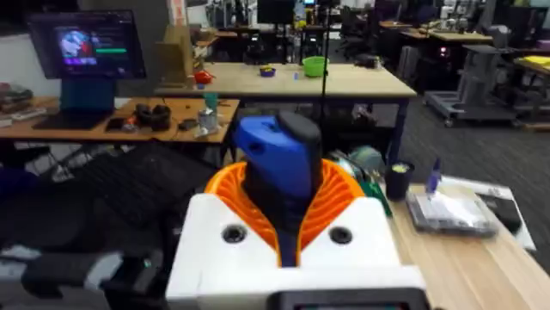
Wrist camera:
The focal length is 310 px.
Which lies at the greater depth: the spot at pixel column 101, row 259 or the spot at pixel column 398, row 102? That's the spot at pixel column 398, row 102.
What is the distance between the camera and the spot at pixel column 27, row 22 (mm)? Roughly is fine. About 1717 mm.
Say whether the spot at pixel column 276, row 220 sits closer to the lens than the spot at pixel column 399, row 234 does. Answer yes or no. Yes.
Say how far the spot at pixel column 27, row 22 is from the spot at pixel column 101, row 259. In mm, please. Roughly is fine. The distance is about 1908 mm.
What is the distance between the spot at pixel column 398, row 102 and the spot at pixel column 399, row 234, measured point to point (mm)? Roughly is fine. roughly 1569 mm
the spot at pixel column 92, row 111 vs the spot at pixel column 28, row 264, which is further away The spot at pixel column 92, row 111 is the farther one.
